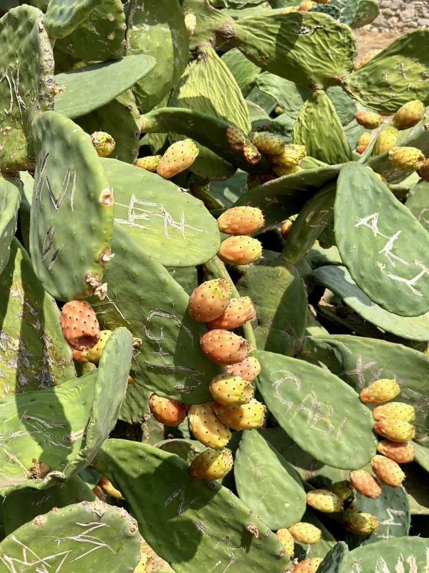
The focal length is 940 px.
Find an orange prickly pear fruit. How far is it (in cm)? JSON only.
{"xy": [241, 414], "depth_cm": 155.7}
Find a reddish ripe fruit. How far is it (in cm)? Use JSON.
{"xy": [79, 325], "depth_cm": 127.4}
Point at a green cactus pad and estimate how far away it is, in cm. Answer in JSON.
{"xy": [67, 210], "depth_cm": 129.6}
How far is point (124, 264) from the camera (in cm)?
147.2
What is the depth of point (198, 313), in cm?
146.4
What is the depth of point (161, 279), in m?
1.48
